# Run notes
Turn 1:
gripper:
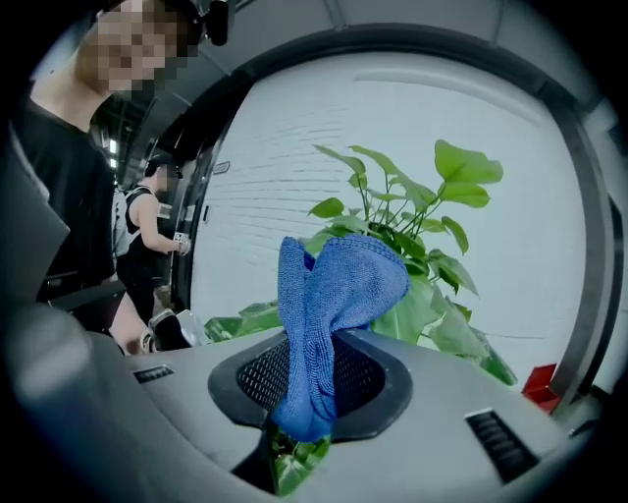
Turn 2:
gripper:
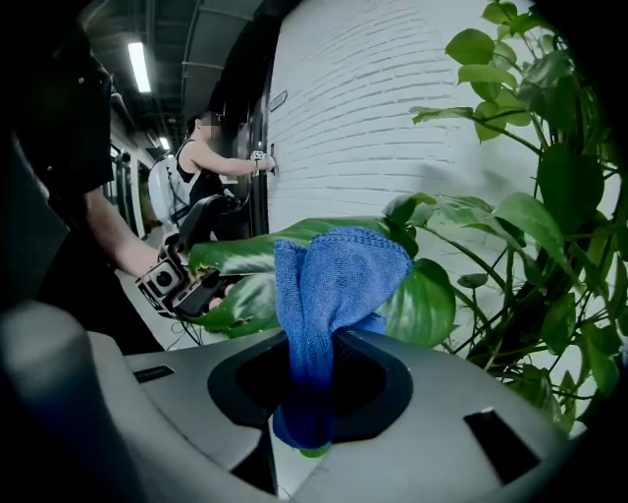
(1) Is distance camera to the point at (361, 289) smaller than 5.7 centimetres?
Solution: no
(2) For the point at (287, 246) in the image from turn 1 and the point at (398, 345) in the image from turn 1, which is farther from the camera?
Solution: the point at (287, 246) in the image from turn 1
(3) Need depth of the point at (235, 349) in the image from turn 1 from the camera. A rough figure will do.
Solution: 6 centimetres
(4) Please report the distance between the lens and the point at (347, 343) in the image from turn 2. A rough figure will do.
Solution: 7 centimetres
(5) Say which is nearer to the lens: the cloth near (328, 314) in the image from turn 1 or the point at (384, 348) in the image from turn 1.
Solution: the point at (384, 348) in the image from turn 1
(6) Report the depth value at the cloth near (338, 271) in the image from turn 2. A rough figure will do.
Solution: 9 centimetres
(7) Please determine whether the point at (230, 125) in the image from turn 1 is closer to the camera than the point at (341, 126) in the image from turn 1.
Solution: no
